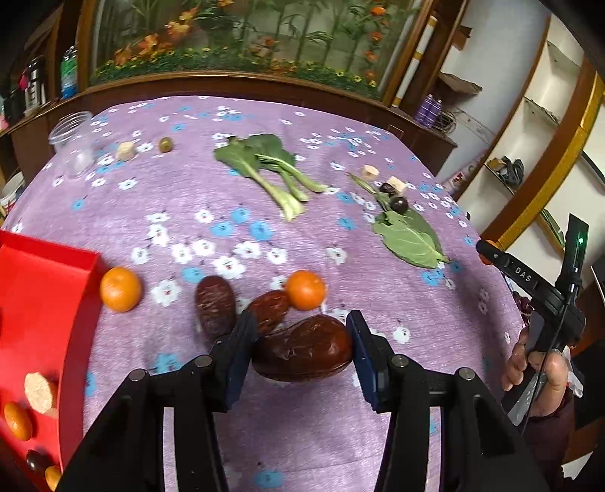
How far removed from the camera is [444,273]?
278mm

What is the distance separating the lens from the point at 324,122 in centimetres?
50.5

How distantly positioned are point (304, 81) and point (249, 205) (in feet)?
3.674

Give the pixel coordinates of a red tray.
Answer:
(42, 303)

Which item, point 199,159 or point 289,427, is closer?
point 289,427

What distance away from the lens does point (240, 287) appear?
0.191m

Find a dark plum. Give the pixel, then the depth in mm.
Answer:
(399, 204), 314 mm

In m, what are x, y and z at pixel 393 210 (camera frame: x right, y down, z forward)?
(0.133, -0.064, 0.314)

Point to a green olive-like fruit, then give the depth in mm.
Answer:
(165, 144), 276 mm

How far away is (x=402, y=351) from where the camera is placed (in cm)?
19.1

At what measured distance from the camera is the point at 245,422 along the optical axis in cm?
12.5

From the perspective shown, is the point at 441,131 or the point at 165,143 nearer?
the point at 165,143

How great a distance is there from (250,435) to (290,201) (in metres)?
0.233

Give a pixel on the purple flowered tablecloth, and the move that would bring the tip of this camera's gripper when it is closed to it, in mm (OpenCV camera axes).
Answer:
(227, 189), offset (-89, -113, 131)

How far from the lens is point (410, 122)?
3.767 feet

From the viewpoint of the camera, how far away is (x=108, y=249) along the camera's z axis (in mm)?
171

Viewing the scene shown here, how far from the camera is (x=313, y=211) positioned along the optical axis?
274mm

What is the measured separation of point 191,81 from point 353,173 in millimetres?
1043

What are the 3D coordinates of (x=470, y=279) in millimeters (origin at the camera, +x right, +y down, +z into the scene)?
(259, 37, 287)

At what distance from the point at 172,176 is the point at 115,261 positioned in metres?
0.139

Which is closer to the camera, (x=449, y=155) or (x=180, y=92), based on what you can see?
(x=180, y=92)

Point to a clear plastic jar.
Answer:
(74, 142)

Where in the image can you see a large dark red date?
(303, 354)
